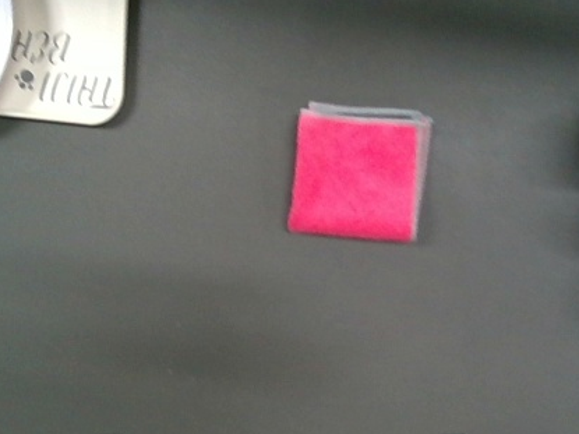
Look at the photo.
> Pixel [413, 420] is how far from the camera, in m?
That's 0.534 m.
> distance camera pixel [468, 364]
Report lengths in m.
Close to 0.521 m.
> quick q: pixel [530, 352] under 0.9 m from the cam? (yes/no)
Yes
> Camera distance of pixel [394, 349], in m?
Roughly 0.531 m.
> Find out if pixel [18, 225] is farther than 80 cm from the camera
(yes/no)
No
